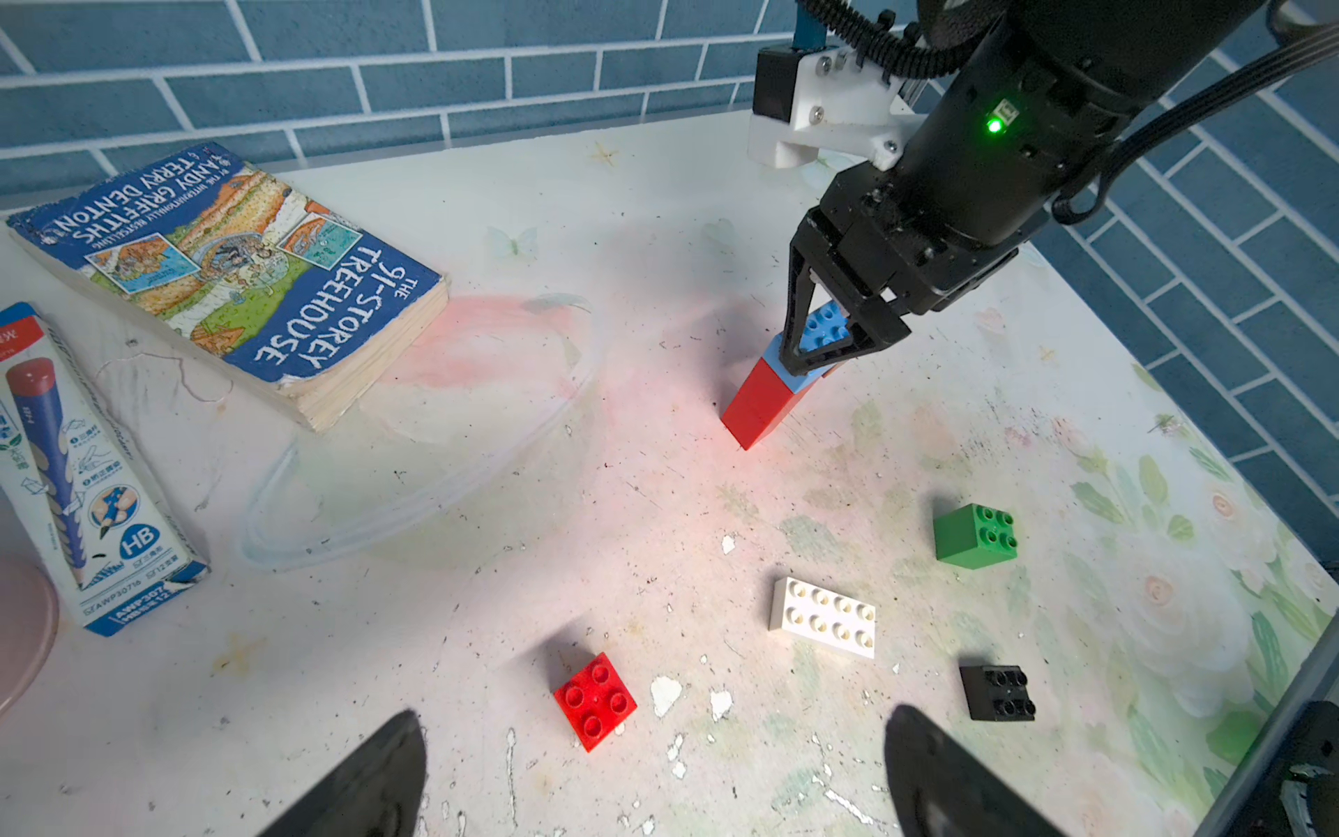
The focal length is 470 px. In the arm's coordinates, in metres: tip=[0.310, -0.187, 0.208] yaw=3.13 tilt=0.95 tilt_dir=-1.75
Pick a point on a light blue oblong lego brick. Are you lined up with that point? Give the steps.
Light blue oblong lego brick: at (821, 330)
Going straight down, the gripper lands at: (581, 705)
Gap right in the image ≈ 0.108 m
Gap up in the image ≈ 0.167 m
Image right, in the arm's axes = (cos(yaw), sin(yaw)) = (cos(3.13), sin(3.13)) = (-1.000, 0.012)
Image up, in the arm's axes = (-sin(yaw), cos(yaw)) = (-0.012, -1.000)
Move = gap right × image right + gap up × image up = 0.108 × (-1.000, 0.012) + 0.167 × (-0.012, -1.000) = (-0.110, -0.166) m
Target = tip + move = (0.310, -0.187) + (-0.110, -0.166) = (0.200, -0.353) m
Distance to move = √((-0.110)² + (-0.166)²) = 0.199 m
Lined up (within 0.02 m)? 0.199 ≥ 0.02, so no
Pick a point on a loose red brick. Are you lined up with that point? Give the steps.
Loose red brick: at (595, 699)
Going straight down, the gripper lands at: (581, 705)
Gap right in the image ≈ 0.007 m
Gap up in the image ≈ 0.002 m
Image right, in the arm's axes = (cos(yaw), sin(yaw)) = (cos(3.13), sin(3.13)) = (-1.000, 0.012)
Image up, in the arm's axes = (-sin(yaw), cos(yaw)) = (-0.012, -1.000)
Move = gap right × image right + gap up × image up = 0.007 × (-1.000, 0.012) + 0.002 × (-0.012, -1.000) = (-0.007, -0.002) m
Target = tip + move = (0.310, -0.187) + (-0.007, -0.002) = (0.303, -0.189) m
Distance to move = √((-0.007)² + (-0.002)²) = 0.007 m
Lined up (within 0.02 m)? 0.007 < 0.02, so yes
